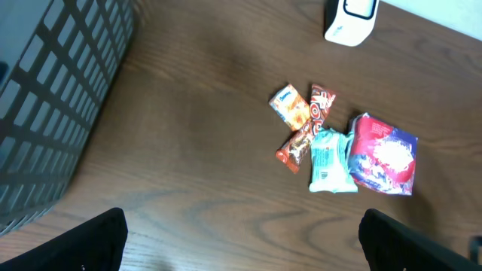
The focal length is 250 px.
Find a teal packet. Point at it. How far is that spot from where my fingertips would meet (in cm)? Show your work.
Where the fingertips would meet: at (239, 222), depth ≈ 9.5 cm
Teal packet: at (332, 179), depth ≈ 43.3 cm
Ahead = object depth - fingertip depth = 43.3 - 9.5 = 33.8 cm
Right of the fingertips ≈ 16.1 cm
Down from the fingertips ≈ 4.4 cm
Distance = √(ahead² + right² + down²) = √(33.8² + 16.1² + 4.4²) = 37.7 cm
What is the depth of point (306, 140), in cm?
44.6
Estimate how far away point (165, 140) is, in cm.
40.8
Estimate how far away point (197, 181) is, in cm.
40.8
